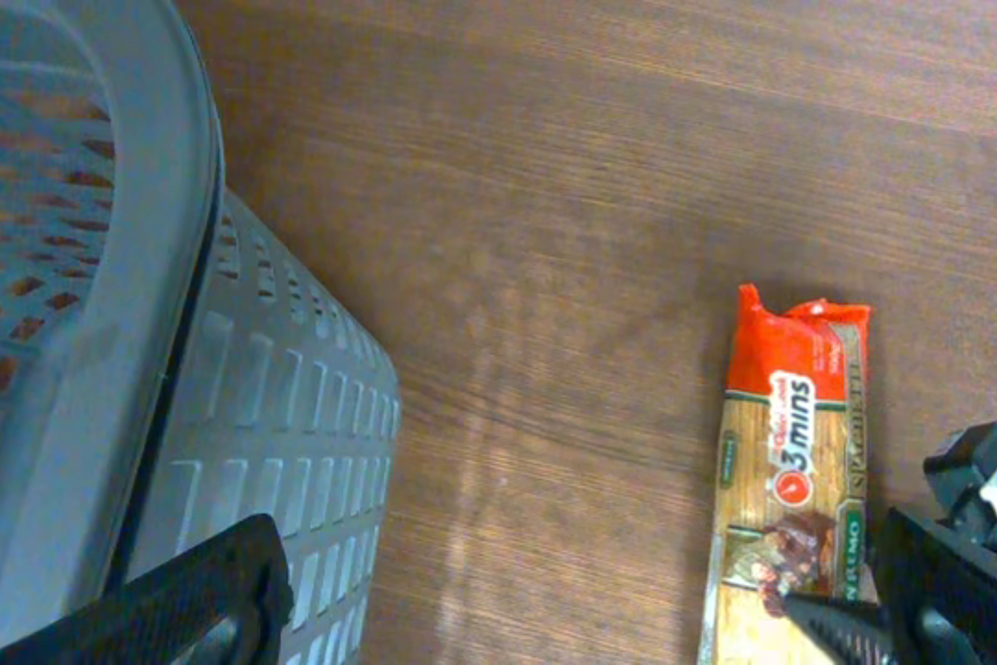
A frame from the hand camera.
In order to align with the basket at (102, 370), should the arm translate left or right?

left

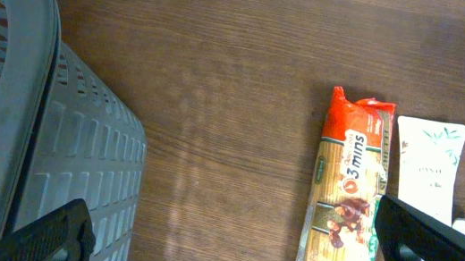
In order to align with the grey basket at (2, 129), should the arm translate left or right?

left

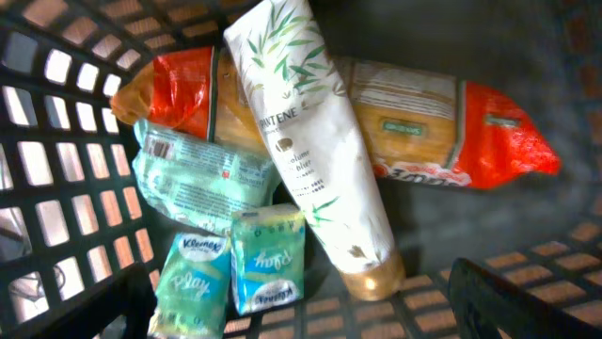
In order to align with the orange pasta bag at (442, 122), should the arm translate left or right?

right

